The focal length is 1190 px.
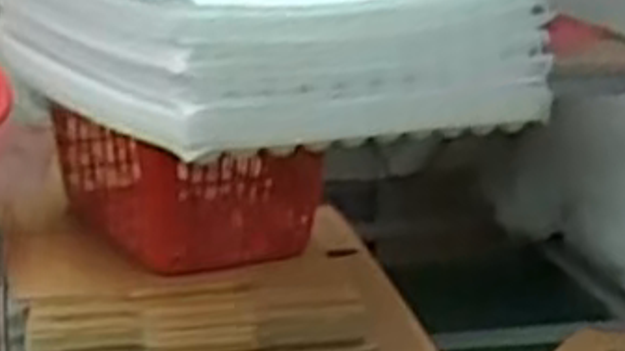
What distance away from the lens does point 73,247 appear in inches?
38.33

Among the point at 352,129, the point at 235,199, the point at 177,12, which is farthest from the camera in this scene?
the point at 235,199

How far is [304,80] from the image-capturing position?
76.3 centimetres

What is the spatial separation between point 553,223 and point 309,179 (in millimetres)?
1657

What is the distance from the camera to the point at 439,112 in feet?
2.76

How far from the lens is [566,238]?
2.48 m

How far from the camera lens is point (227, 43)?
0.74m

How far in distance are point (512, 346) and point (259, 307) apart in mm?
1400

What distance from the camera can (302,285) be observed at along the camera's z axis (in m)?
0.92

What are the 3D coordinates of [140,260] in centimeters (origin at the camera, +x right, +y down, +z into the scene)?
(-14.1, 7.0, 96.7)

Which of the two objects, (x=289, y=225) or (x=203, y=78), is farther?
(x=289, y=225)

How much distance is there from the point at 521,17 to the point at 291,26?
0.19 meters

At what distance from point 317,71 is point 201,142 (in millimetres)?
87

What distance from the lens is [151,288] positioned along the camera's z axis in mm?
903

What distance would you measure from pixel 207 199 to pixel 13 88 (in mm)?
203

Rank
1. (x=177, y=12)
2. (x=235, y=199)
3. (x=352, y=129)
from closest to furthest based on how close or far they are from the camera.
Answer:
(x=177, y=12), (x=352, y=129), (x=235, y=199)

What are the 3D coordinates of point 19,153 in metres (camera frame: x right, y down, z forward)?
(-0.234, -0.018, 0.940)

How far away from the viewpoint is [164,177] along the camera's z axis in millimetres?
875

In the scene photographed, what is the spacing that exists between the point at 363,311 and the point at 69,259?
240 mm

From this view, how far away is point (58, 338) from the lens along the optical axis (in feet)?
2.75

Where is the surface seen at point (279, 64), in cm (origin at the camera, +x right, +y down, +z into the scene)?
(-2.1, -7.0, 75.2)

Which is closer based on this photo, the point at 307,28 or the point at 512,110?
the point at 307,28
